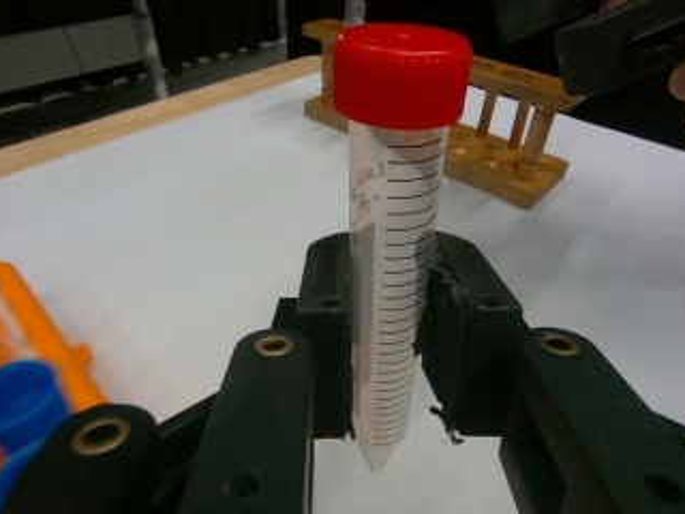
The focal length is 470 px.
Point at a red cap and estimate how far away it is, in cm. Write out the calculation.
Pixel: (403, 63)
Edge pixels: (335, 71), (467, 82)
Size in the image = sqrt((467 - 335)**2 + (82 - 71)**2) = 132 px
Actual size ~ 1.8 cm
Depth = focal length * actual size / size in the image = 470 * 1.8 / 132 = 6.4 cm
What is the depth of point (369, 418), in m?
0.108
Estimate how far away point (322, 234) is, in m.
0.321
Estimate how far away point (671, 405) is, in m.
0.226
